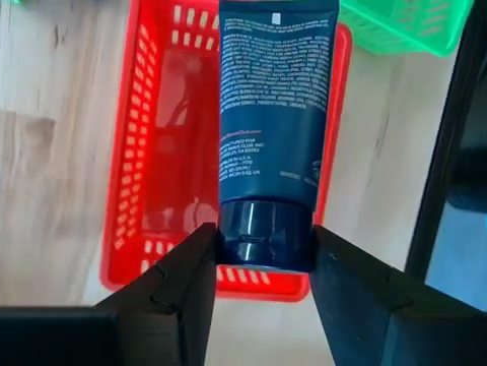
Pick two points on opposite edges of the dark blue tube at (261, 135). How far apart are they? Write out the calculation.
True size: about 2.9 cm
Opposite edges: (220, 135), (324, 135)
Size in the image = 324 - 220 = 104 px
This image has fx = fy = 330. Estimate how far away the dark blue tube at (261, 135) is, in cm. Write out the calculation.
Distance = focal length * true size / size in the image = 330 * 2.9 / 104 = 9.2 cm
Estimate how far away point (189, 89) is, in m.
0.213
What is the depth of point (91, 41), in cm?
20.2
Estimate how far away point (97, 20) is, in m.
0.201
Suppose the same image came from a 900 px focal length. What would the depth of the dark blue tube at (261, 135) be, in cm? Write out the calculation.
Distance = focal length * true size / size in the image = 900 * 2.9 / 104 = 25.1 cm
